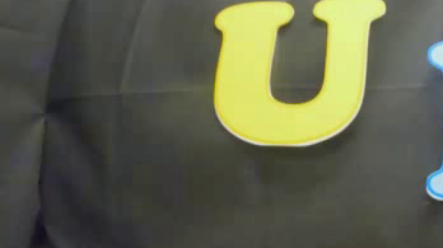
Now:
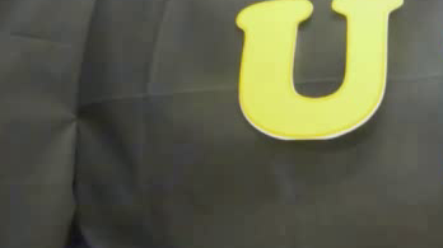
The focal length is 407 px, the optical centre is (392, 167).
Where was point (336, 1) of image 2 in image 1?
[318, 7]
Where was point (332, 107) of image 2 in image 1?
[309, 114]
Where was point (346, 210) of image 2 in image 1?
[319, 218]
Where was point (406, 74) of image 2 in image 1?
[385, 84]
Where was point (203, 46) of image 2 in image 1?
[180, 46]
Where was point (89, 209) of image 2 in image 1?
[55, 207]
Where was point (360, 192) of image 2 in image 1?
[334, 201]
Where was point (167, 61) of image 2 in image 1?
[142, 59]
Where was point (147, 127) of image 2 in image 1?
[118, 127]
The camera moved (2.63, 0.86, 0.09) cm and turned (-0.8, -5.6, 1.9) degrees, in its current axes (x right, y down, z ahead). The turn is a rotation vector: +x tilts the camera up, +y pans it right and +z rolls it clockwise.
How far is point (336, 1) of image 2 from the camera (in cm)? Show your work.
Same point in image 1: (318, 7)
Lens distortion: too large to triangulate
Depth: about 75.3 cm
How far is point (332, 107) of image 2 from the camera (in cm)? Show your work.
Same point in image 1: (309, 114)
Lens distortion: too large to triangulate
Depth: about 74.5 cm
